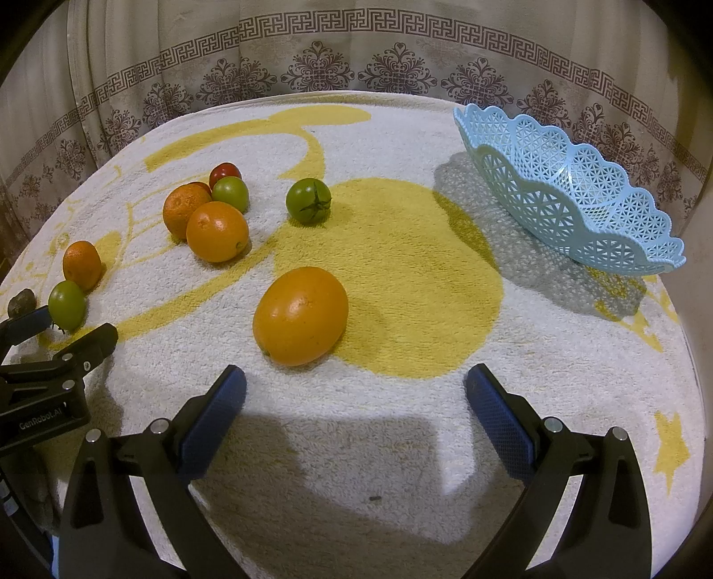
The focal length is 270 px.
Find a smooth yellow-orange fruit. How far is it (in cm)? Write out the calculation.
Pixel: (300, 315)
Edges: (271, 358), (332, 275)
Size in the image = sqrt((332 - 271)**2 + (358 - 275)**2) = 103 px
Real size ~ 4.1 cm
Distance from the camera = focal length * real size / size in the image = 270 * 4.1 / 103 = 10.7 cm
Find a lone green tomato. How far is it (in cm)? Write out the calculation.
Pixel: (309, 200)
Edges: (308, 177), (308, 225)
Size in the image = 225 - 177 = 48 px
Real size ~ 3.1 cm
Distance from the camera = focal length * real size / size in the image = 270 * 3.1 / 48 = 17.4 cm
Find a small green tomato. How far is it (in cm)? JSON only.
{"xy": [231, 194], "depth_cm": 17.1}
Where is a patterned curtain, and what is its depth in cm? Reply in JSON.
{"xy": [356, 58], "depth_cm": 36.7}
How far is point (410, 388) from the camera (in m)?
0.107
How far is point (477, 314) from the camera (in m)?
0.126
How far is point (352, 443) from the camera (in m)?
0.094
